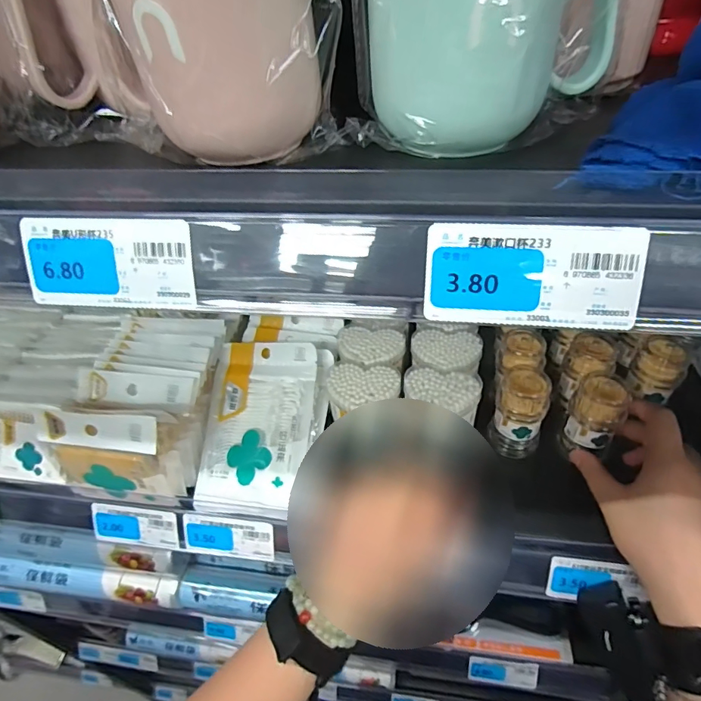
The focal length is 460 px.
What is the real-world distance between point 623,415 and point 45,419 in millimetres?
460

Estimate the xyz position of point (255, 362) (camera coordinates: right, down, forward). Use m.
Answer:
(-0.086, 0.010, 0.418)

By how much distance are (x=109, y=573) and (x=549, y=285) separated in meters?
0.649

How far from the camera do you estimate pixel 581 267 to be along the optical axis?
0.170 m

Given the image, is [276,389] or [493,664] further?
[493,664]

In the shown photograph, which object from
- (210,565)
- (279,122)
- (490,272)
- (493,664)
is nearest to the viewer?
(490,272)

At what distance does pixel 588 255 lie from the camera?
0.168 metres

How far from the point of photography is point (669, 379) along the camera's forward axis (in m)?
0.385

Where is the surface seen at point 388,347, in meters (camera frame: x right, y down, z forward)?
(0.035, -0.003, 0.408)

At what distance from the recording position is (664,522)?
0.295m

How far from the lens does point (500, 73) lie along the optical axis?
176mm

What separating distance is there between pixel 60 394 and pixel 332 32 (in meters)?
0.372

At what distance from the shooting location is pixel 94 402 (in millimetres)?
396

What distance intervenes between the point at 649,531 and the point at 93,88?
440 mm

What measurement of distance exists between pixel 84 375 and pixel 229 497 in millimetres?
165

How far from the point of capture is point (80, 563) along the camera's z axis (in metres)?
0.609

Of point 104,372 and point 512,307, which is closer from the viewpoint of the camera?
point 512,307

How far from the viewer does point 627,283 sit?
16.8 centimetres

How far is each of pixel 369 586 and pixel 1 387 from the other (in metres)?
0.370

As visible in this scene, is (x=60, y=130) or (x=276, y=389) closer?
(x=60, y=130)

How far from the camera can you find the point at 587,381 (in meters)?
0.367

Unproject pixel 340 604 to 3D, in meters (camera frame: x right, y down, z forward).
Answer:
(-0.007, 0.179, 0.326)

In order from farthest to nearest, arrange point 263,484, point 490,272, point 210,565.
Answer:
point 210,565
point 263,484
point 490,272
